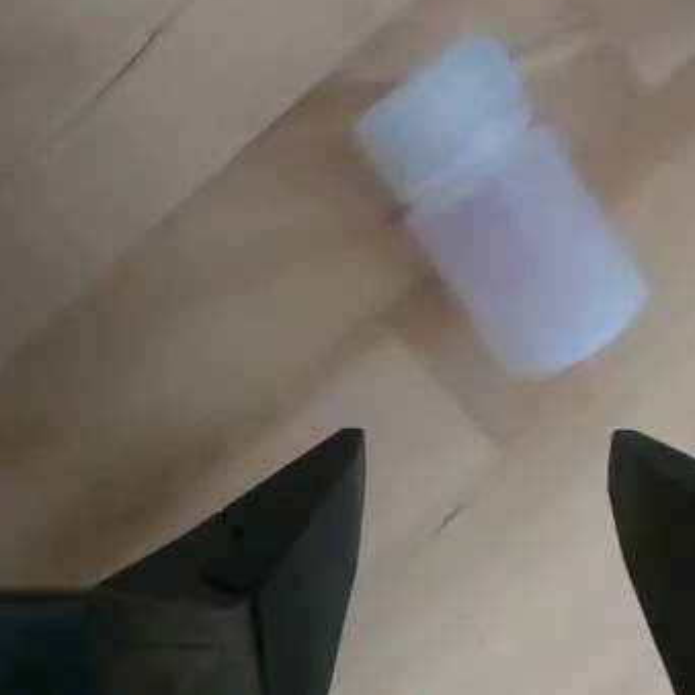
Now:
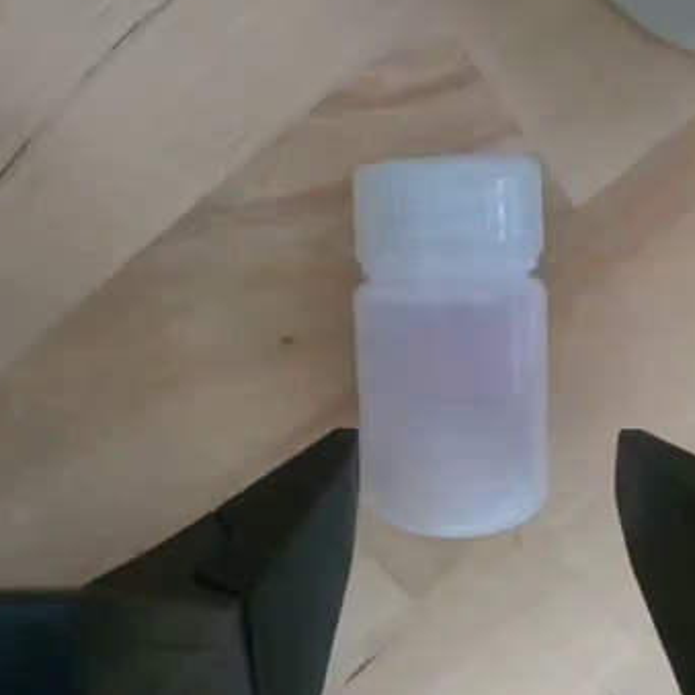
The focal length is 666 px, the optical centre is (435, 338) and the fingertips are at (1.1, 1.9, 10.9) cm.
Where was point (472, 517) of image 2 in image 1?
[573, 344]
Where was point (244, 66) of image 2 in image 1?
out of view
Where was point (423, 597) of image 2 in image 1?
[512, 445]
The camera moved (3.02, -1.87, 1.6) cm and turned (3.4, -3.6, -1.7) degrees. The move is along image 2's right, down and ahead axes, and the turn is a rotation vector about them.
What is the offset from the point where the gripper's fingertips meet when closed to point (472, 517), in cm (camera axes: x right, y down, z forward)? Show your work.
Same point in image 1: (573, 344)
Lens distortion: small
With the camera's turn undone = (573, 344) rotated by (-3.4, 3.6, 1.7) degrees = (617, 389)
Parallax in x = 617 - 472 = 145 px
Pixels from centre = 617 - 435 = 182 px
Depth = (focal length * move right - pixels from centre * move ahead) / parallax = (666 * 3.02 - 182 * 1.6) / 145 = (2011.32 - 291.2) / 145 = 1720.12 / 145 = 11.9 cm
Right of the camera = (x - centre x) * depth / focal length = (472 - 435) * 11.9 / 666 = 0.7 cm
Down from the camera = (y - centre y) * depth / focal length = (517 - 338) * 11.9 / 666 = 3.2 cm
From the fingertips = (right, down, depth) - fingertips = (0.7, 3.2, 11.9) - (1.1, 1.9, 10.9) = (-0.4, 1.3, 1.0) cm
Between the fingers? maybe
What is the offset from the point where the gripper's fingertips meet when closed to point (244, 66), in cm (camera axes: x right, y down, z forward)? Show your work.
Same point in image 1: out of view, so can't triangulate
Depth ~ 12.0 cm
Right of the camera = (x - centre x) * depth / focal length = (244 - 435) * 12.0 / 666 = -3.4 cm
Down from the camera = (y - centre y) * depth / focal length = (66 - 338) * 12.0 / 666 = -4.9 cm
From the fingertips = (right, down, depth) - fingertips = (-3.4, -4.9, 12.0) - (1.1, 1.9, 10.9) = (-4.5, -6.8, 1.1) cm
Between the fingers? no
